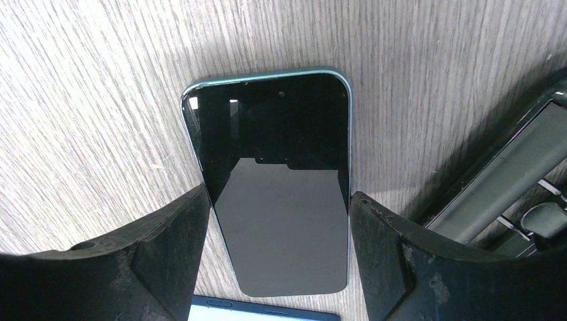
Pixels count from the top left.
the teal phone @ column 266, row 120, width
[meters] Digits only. 0.07
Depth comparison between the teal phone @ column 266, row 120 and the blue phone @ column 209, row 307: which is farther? blue phone
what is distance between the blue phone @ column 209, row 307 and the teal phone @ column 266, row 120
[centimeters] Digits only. 15
